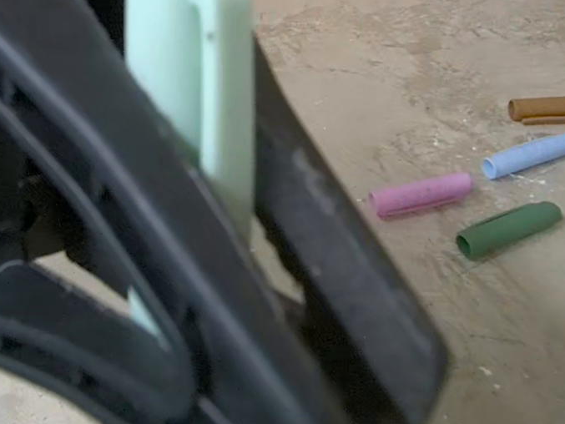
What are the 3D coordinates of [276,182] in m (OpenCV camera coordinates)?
(-0.001, -0.003, 0.067)

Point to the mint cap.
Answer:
[190,63]

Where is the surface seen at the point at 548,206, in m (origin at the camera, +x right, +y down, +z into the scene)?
(0.143, -0.007, 0.357)

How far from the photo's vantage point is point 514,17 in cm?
51.2

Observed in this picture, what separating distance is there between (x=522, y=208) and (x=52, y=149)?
0.338 metres

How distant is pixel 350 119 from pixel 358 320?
37.8cm

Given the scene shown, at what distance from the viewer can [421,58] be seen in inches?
18.89

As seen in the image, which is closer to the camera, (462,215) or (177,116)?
(177,116)

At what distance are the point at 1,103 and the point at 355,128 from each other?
14.86 inches

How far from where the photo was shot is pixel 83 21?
0.208ft

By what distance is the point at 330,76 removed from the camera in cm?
47.1

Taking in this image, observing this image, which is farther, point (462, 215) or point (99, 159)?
point (462, 215)

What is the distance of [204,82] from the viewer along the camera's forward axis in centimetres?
6.0

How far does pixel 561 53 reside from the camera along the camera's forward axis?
47.3 cm

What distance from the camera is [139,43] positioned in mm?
63

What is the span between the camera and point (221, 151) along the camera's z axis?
0.201ft

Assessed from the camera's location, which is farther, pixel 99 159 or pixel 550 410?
pixel 550 410

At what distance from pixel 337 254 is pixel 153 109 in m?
0.025
